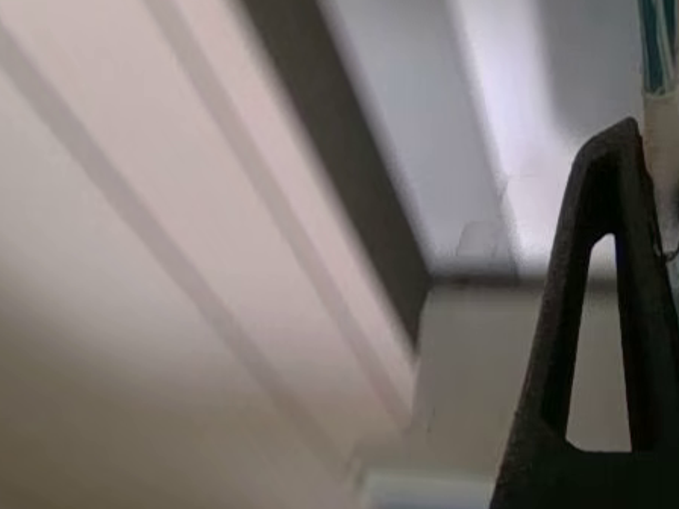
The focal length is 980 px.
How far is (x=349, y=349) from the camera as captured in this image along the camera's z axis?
420 millimetres

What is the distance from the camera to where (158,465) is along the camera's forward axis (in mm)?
612

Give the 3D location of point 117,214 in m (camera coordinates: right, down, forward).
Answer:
(-0.071, -0.014, 0.360)

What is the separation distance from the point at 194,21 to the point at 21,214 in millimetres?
139

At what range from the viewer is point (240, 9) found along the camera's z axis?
0.258m

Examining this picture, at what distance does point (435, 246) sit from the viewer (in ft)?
0.931

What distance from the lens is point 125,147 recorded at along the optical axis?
1.056 ft

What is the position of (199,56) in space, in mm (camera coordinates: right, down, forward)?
(-35, -53, 275)

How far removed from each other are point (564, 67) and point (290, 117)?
0.094 meters

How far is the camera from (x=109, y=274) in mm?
403

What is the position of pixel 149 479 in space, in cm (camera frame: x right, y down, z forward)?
(-10.7, 13.3, 64.2)

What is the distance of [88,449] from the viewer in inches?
23.86

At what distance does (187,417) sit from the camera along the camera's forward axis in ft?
1.730

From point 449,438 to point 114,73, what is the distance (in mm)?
136

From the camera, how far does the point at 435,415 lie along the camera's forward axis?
25.6 cm

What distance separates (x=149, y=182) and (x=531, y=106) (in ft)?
0.483
